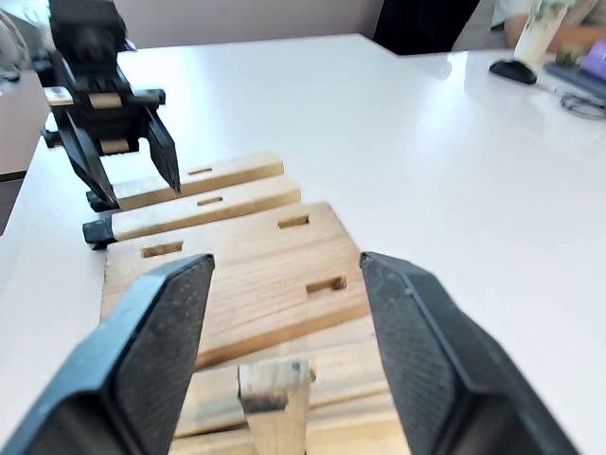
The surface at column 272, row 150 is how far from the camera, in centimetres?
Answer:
Around 43.4 cm
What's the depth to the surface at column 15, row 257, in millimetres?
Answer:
Around 289 mm
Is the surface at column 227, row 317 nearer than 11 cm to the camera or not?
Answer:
No
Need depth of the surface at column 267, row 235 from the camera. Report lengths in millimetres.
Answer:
Around 281 mm
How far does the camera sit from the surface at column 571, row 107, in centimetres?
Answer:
Around 58.0 cm
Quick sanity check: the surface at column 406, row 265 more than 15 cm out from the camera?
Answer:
No
